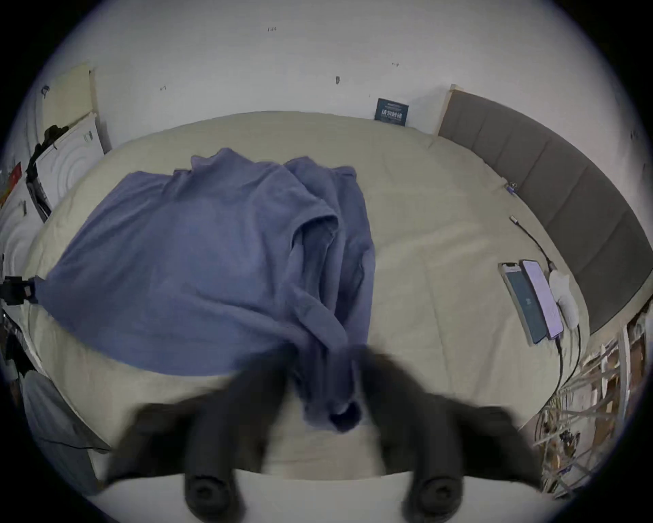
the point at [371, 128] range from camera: 58.7 cm.
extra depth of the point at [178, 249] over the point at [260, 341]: 4.3 cm.
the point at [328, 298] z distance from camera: 20.3 cm.
